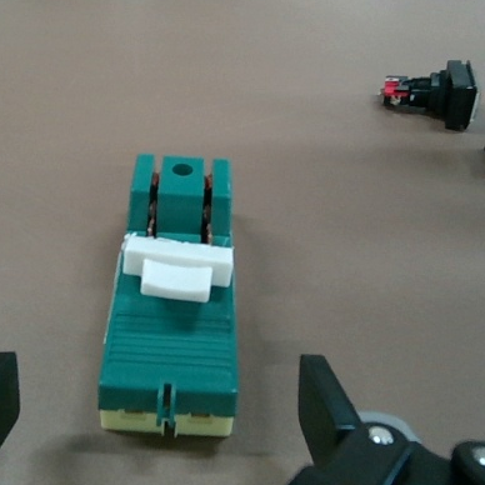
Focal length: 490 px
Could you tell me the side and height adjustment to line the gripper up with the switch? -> 5 mm right, 19 mm up
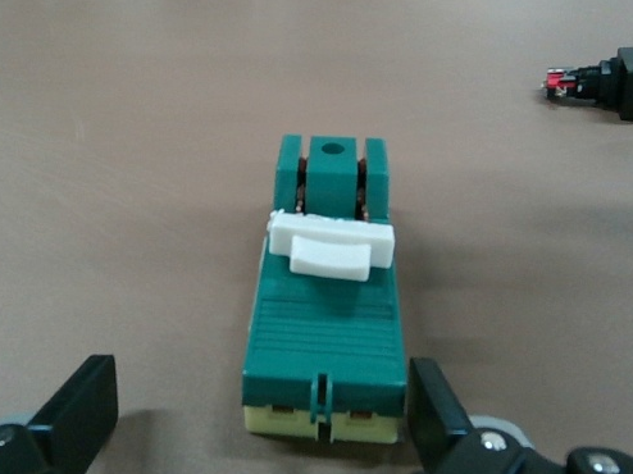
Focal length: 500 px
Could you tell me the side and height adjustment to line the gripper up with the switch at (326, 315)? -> 20 mm right, 30 mm up
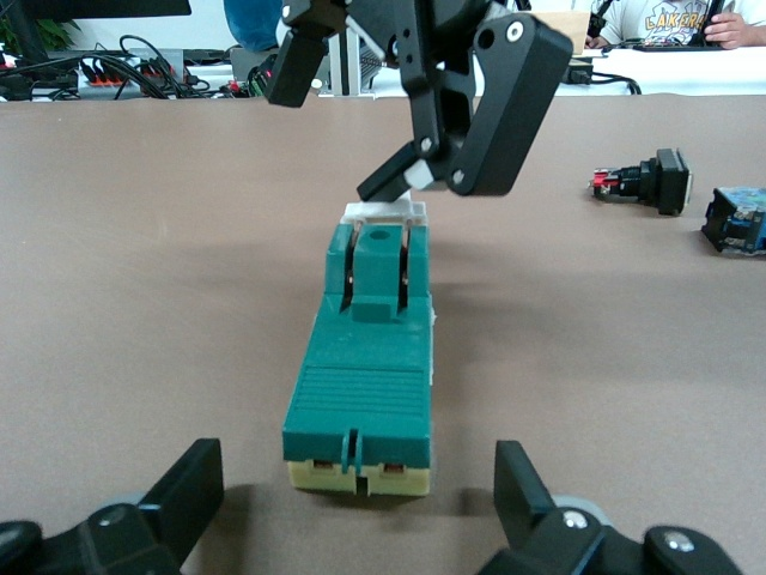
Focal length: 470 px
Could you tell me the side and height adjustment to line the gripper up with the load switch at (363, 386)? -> 3 mm right, 35 mm up
